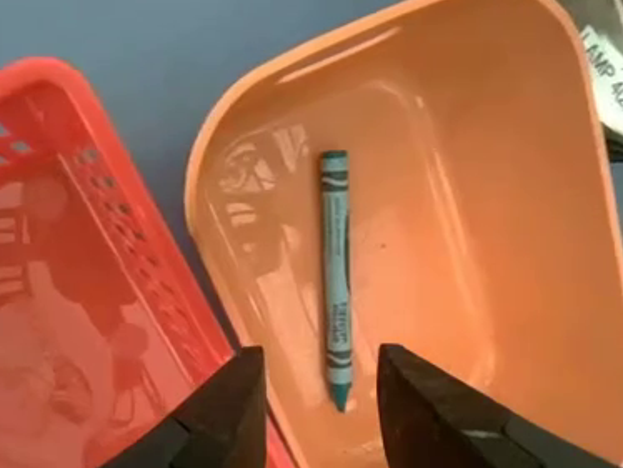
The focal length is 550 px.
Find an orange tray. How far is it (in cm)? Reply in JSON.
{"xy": [442, 87], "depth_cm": 16.9}
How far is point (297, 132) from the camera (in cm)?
17.2
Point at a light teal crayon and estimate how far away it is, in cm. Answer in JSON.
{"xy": [333, 159], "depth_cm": 17.2}
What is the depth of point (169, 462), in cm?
6.3
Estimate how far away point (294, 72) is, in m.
0.125
